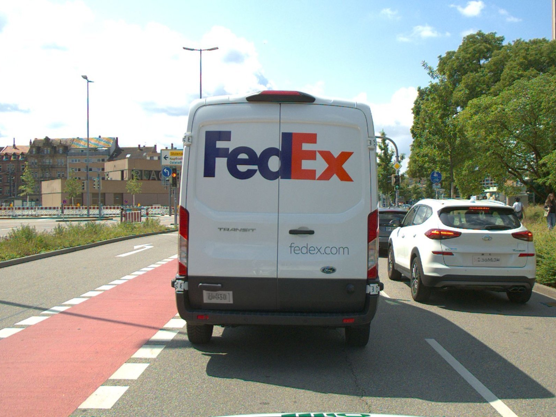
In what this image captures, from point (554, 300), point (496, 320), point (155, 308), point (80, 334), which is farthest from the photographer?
point (554, 300)

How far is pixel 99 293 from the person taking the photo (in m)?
9.54

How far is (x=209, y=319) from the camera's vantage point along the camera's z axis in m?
5.26

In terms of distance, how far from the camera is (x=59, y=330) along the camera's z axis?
22.5 feet

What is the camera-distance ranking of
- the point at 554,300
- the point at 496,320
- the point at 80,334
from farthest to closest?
the point at 554,300
the point at 496,320
the point at 80,334

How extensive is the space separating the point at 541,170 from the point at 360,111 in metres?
29.6

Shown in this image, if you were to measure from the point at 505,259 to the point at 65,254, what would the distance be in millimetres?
12137

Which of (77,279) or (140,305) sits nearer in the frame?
(140,305)

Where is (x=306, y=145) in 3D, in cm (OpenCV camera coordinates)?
(27, -57, 529)

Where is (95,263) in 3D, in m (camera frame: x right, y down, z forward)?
(-4.51, 1.30, 14.03)

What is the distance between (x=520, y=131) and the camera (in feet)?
106

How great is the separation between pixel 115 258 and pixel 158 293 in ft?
20.1

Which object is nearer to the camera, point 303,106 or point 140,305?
point 303,106

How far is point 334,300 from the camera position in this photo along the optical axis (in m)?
5.15

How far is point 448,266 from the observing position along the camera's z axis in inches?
335

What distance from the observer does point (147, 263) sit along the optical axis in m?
14.3

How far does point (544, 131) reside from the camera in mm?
33224

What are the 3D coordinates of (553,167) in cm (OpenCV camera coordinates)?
(1332, -189, 2676)

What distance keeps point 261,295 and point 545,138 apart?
32.4 meters

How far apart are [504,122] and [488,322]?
28.4m

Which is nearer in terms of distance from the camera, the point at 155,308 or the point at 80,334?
the point at 80,334

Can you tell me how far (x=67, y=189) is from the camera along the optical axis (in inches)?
2708

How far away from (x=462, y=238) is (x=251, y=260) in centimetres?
446
